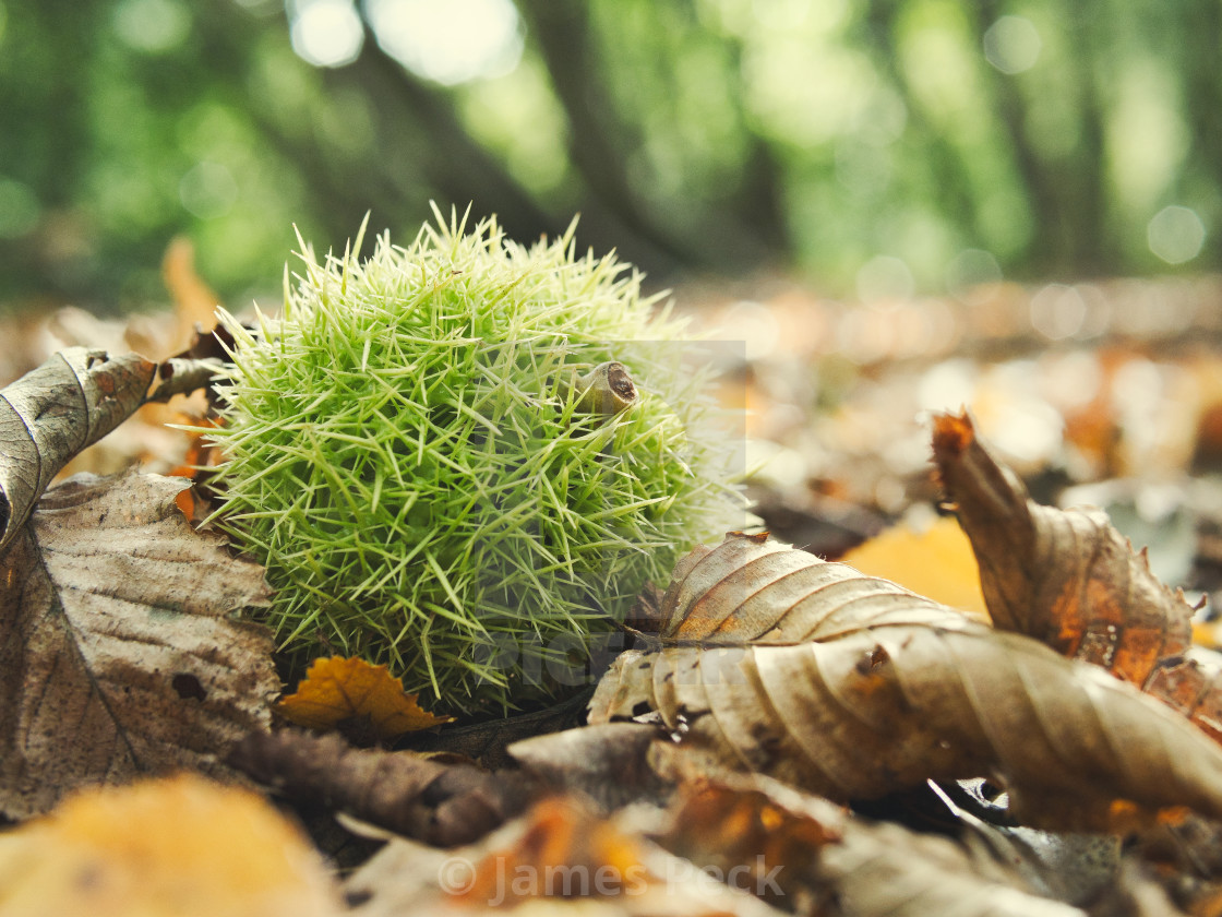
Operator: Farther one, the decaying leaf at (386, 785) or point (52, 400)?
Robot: point (52, 400)
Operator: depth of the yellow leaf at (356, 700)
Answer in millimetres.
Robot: ~114 millimetres
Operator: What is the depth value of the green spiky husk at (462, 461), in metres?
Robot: ~0.116 metres
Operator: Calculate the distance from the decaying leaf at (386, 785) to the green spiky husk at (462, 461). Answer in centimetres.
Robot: ~3.7 centimetres
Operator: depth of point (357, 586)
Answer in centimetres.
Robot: ~11.6 centimetres
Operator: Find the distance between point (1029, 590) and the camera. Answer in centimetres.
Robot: ~10.6 centimetres
